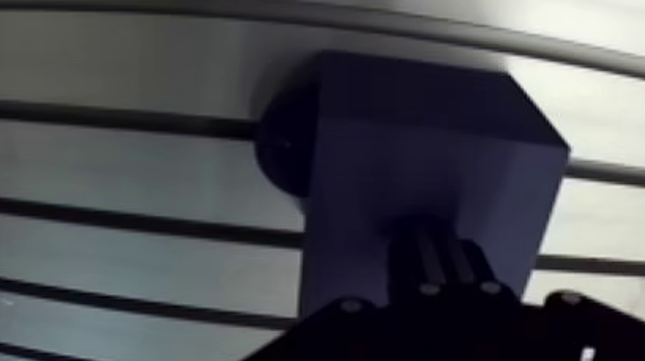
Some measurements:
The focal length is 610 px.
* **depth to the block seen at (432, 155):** 169 mm.
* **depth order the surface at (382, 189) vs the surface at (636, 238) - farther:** The surface at (636, 238).
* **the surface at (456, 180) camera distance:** 172 mm.
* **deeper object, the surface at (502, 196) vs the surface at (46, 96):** The surface at (46, 96).
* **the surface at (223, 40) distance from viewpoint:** 224 mm.
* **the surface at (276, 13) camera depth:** 225 mm.
